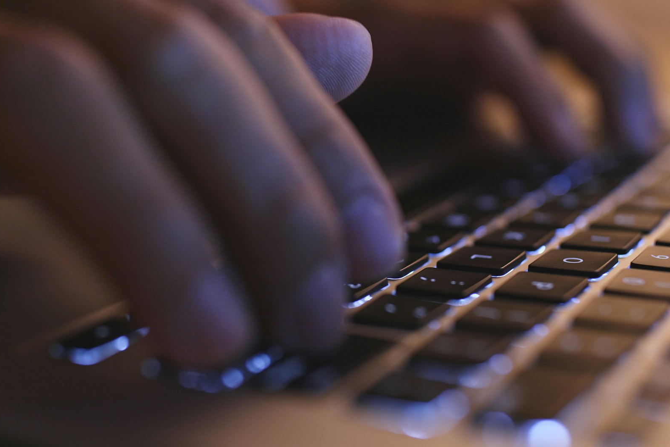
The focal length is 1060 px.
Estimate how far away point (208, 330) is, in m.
0.15
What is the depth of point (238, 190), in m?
0.16
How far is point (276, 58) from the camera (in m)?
0.18
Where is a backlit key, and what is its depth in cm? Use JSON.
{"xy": [505, 316], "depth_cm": 16.5}
